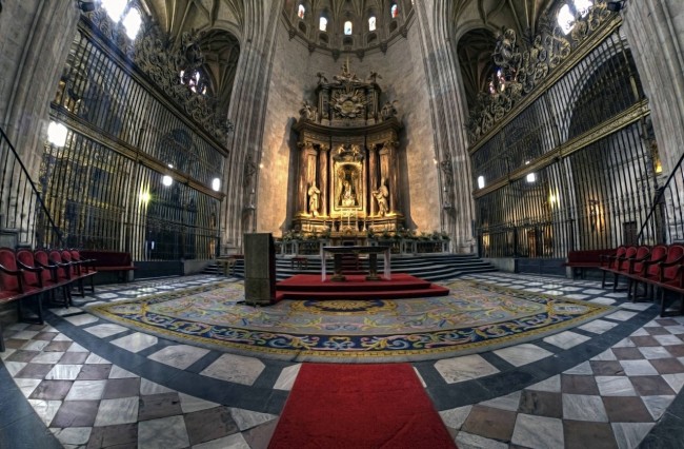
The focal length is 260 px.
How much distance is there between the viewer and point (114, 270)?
6.79 meters

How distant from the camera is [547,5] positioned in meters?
14.6

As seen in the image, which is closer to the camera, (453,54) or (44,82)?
(44,82)

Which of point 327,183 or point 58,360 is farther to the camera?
point 327,183

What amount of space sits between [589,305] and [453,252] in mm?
10054

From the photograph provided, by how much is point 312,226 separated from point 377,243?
244 inches

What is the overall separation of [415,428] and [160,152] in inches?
506

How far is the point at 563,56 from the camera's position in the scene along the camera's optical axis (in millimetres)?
8883

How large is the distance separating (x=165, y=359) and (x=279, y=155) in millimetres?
16567

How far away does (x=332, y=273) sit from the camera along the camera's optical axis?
29.0 ft

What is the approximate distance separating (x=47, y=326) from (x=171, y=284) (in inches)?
174

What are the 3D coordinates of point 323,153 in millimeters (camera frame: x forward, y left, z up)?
(18484, 1334, 5144)

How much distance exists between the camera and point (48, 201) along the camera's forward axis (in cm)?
689

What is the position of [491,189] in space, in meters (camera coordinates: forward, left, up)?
(12.52, -7.36, 1.73)

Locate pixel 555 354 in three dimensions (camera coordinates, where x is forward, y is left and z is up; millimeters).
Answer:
(2326, -1942, -1184)

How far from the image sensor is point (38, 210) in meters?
5.89

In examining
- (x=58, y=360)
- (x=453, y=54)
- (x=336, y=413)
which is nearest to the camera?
(x=336, y=413)

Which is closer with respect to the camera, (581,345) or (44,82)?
(581,345)

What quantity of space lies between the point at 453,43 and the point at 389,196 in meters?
9.79

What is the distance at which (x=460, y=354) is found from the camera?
7.70ft

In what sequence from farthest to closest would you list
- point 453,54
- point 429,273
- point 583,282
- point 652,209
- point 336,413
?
point 453,54
point 429,273
point 583,282
point 652,209
point 336,413

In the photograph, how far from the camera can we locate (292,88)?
18.9 meters

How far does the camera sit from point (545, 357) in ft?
7.43
